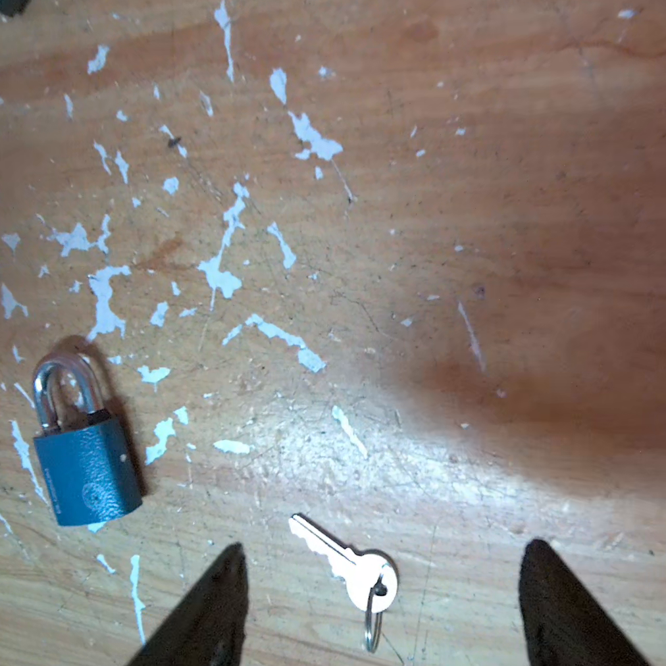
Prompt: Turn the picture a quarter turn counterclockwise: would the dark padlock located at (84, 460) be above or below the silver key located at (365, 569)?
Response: below

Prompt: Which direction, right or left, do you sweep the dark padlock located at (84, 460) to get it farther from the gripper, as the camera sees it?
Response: left

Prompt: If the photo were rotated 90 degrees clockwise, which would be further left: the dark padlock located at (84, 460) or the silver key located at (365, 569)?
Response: the silver key

